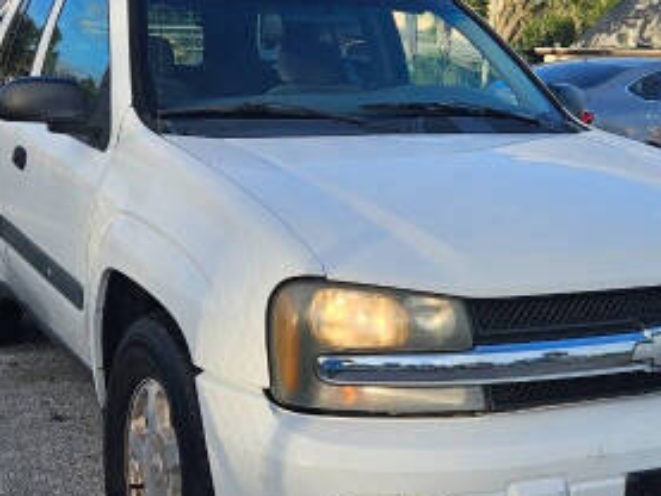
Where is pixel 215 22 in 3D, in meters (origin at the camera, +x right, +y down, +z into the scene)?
(-0.37, -0.72, 3.73)

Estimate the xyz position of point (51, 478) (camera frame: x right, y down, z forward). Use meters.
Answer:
(-0.93, 0.77, 4.02)

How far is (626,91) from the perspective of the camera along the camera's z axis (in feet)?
32.9

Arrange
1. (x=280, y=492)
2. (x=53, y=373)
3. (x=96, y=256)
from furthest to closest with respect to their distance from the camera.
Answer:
(x=53, y=373) > (x=96, y=256) > (x=280, y=492)

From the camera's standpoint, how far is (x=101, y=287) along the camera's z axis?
3289 mm

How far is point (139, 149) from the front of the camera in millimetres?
3249

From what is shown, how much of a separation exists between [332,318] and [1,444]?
7.54 feet

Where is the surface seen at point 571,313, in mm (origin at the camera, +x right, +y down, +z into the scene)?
(526, 142, 2550)

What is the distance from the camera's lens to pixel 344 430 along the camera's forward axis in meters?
2.44

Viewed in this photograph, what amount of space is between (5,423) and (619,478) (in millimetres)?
2787

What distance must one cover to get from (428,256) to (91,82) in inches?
66.1

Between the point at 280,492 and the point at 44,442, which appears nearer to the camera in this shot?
the point at 280,492

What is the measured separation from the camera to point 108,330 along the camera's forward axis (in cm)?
335

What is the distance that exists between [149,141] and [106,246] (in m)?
0.31

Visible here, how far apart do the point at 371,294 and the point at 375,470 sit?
14.1 inches

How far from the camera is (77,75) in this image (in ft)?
13.0

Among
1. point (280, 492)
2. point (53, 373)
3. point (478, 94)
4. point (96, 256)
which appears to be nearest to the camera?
point (280, 492)

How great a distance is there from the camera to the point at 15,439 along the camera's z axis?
173 inches

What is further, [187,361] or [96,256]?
[96,256]

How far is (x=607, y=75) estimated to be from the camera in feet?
33.5

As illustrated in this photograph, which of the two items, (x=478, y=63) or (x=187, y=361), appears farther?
(x=478, y=63)

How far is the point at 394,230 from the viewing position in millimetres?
2605

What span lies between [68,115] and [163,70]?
32cm
